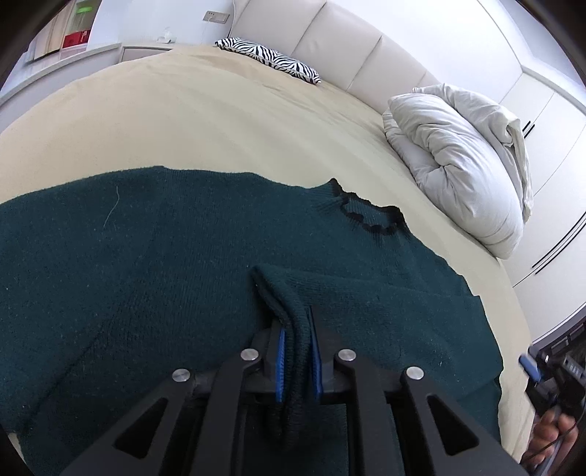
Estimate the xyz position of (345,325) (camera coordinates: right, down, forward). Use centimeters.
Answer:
(3.0, 4.1, 12.0)

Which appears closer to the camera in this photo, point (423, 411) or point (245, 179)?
point (423, 411)

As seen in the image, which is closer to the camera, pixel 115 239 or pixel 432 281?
pixel 115 239

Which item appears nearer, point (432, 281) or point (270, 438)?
point (270, 438)

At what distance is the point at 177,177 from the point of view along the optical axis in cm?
12.5

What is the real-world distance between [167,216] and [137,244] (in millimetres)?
23

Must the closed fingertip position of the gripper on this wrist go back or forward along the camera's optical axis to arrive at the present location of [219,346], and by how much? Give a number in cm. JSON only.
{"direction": "back", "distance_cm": 4.5}

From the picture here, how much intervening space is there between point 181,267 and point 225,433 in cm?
7.6

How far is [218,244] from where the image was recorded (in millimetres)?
113

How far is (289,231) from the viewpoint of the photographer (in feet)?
0.473

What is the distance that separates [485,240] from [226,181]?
0.745m

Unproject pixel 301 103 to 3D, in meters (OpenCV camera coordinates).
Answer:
(0.021, -0.338, 0.424)

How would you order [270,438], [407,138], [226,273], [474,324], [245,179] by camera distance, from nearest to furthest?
[270,438] < [226,273] < [245,179] < [474,324] < [407,138]

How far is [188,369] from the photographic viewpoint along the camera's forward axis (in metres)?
0.067

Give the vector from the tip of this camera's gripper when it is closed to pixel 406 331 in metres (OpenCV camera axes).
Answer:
(0.084, 0.022, 0.012)

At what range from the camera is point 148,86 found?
19.7cm

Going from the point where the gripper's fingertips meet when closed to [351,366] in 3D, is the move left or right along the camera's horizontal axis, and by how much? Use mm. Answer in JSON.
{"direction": "right", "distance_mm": 21}

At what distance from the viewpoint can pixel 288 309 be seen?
0.105m

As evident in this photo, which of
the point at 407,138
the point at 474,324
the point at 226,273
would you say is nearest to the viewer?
the point at 226,273

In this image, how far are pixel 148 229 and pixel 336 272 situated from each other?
0.373ft

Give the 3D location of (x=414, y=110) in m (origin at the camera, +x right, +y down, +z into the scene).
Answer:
(0.365, -0.430, 0.498)

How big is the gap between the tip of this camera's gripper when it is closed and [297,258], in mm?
32

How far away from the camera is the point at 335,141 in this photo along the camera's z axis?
33.9 cm

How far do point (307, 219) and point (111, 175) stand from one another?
0.141 m

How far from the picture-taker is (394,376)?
68 mm

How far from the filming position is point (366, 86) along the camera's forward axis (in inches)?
46.03

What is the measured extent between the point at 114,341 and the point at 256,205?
0.114m
